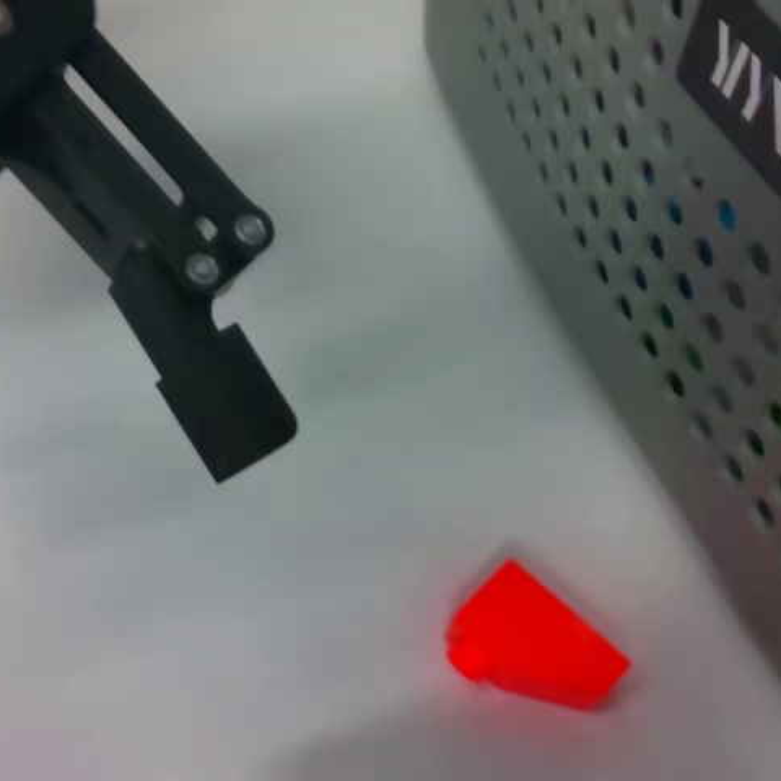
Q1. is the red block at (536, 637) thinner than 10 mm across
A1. no

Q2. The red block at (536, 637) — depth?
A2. 200 mm or so.

